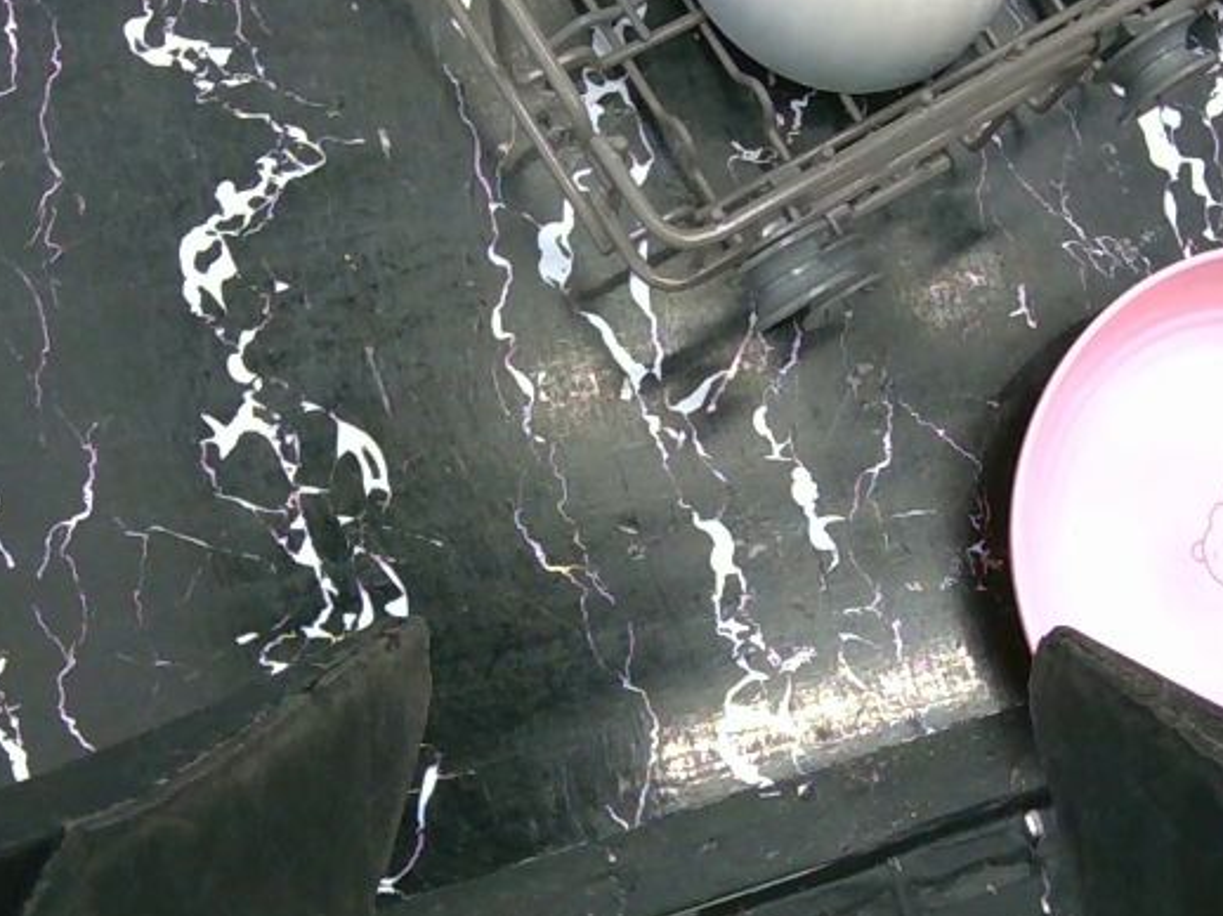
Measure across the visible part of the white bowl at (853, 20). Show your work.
Actual size ≈ 8.4 cm
Opposite edges: (714, 22), (988, 22)
Size in pixels = 988 - 714 = 274 px
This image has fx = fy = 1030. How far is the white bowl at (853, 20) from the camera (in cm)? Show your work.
Distance = focal length × actual size / size in pixels = 1030 × 8.4 / 274 = 31.6 cm
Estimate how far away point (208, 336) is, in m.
0.311
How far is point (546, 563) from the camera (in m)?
0.325
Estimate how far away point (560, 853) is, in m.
0.323
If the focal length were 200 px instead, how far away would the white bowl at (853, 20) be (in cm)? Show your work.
Distance = focal length × actual size / size in pixels = 200 × 8.4 / 274 = 6.1 cm
